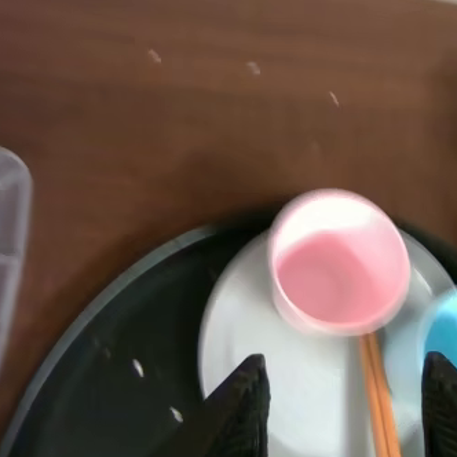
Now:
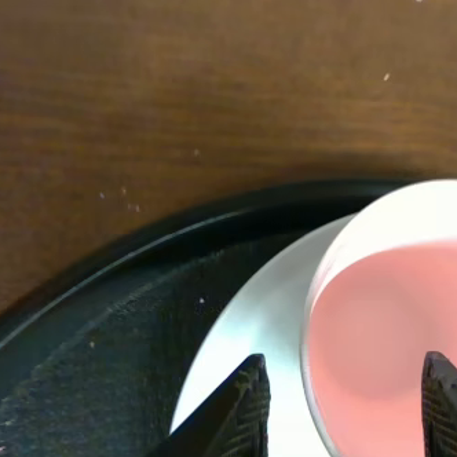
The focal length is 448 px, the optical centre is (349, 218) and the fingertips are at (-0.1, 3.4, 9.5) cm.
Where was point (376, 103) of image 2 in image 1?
[310, 163]
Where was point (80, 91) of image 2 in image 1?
[140, 163]
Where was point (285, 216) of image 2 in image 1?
[259, 223]
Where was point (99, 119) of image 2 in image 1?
[152, 178]
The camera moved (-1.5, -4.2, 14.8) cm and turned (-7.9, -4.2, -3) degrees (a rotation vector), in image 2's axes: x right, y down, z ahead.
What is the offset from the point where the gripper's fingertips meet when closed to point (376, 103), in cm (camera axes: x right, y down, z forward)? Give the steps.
Same point in image 1: (310, 163)
Lens distortion: small
Without the rotation = (310, 163) rotated by (7.9, 4.2, 3) degrees = (347, 98)
Parallax in x = 347 - 376 = -29 px
Pixels from centre = 347 - 349 = -2 px
Depth = (focal length × move right - pixels from centre × move ahead) / parallax = (448 × (-1.5) - (-2) × 14.8) / (-29) = (-672 - (-29.6)) / (-29) = -642.4 / (-29) = 22.2 cm
Right of the camera = (x - centre x) × depth / focal length = (376 - 349) × 22.2 / 448 = 1.3 cm
Down from the camera = (y - centre y) × depth / focal length = (103 - 218) × 22.2 / 448 = -5.7 cm
Offset = (right, down, depth) - fingertips = (1.3, -5.7, 22.2) - (-0.1, 3.4, 9.5) = (1.4, -9.1, 12.7) cm
If I closed now, would that point be between the fingertips? no
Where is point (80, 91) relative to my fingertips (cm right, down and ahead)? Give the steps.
Same point in image 1: (140, 163)
Lens distortion: small
Without the rotation = (140, 163) rotated by (7.9, 4.2, 3) degrees = (178, 91)
Parallax in x = 178 - 80 = 98 px
Pixels from centre = 178 - 349 = -171 px
Depth = (focal length × move right - pixels from centre × move ahead) / parallax = (448 × (-1.5) - (-171) × 14.8) / 98 = (-672 - (-2530.8)) / 98 = 1858.8 / 98 = 19.0 cm
Right of the camera = (x - centre x) × depth / focal length = (80 - 349) × 19.0 / 448 = -11.4 cm
Down from the camera = (y - centre y) × depth / focal length = (91 - 218) × 19.0 / 448 = -5.4 cm
Offset = (right, down, depth) - fingertips = (-11.4, -5.4, 19.0) - (-0.1, 3.4, 9.5) = (-11.3, -8.8, 9.5) cm
If I closed now, would that point be between the fingertips? no
